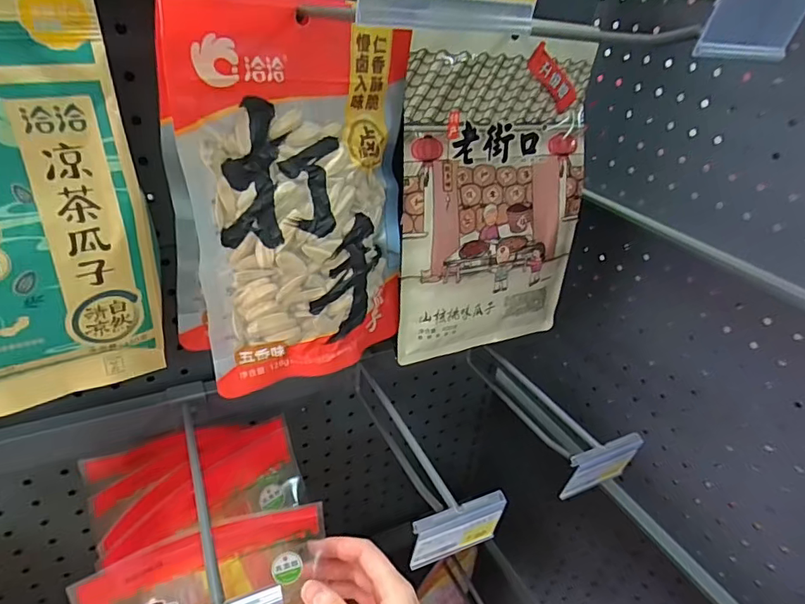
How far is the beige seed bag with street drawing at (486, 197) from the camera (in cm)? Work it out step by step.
Endpoints: (505, 34), (475, 347)
Real size ~ 24.6 cm
Size in pixels = sqrt((505 - 475)**2 + (347 - 34)**2) = 314 px
Focal length ~ 510 px
Distance = focal length * real size / size in pixels = 510 * 24.6 / 314 = 40.0 cm
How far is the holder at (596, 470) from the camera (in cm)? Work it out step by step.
Endpoints: (559, 498), (641, 435)
Real size ~ 7.6 cm
Size in pixels = sqrt((641 - 559)**2 + (498 - 435)**2) = 103 px
Distance = focal length * real size / size in pixels = 510 * 7.6 / 103 = 37.6 cm
